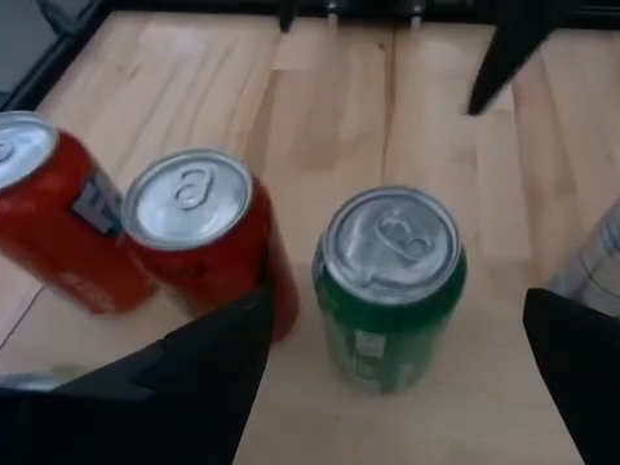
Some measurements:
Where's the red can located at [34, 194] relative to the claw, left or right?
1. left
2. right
1.
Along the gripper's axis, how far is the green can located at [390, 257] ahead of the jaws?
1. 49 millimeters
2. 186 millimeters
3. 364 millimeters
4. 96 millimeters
1.
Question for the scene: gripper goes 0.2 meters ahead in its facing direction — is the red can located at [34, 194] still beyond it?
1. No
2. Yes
1.
